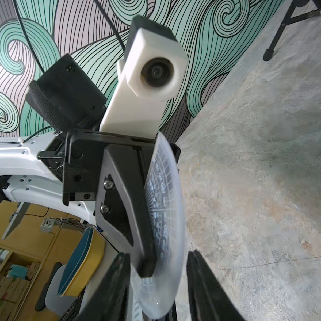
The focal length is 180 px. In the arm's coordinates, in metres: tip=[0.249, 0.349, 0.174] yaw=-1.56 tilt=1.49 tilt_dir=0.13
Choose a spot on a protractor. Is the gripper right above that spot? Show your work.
Protractor: at (167, 194)
Where the gripper would land: (155, 261)
Error right in the picture ≈ 0.030 m
Error up in the picture ≈ 0.013 m
Picture right, in the arm's axes = (cos(yaw), sin(yaw)) = (cos(-1.56), sin(-1.56)) = (0.011, -1.000)
Picture up, in the arm's axes = (-sin(yaw), cos(yaw)) = (1.000, 0.011)
Move = error right * picture right + error up * picture up = 0.030 * (0.011, -1.000) + 0.013 * (1.000, 0.011) = (0.013, -0.030) m
New position = tip + move = (0.249, 0.349) + (0.013, -0.030) = (0.262, 0.319) m
Distance to move = sqrt(0.013^2 + (-0.030)^2) = 0.033 m
Lined up (within 0.02 m)? 0.033 >= 0.02, so no
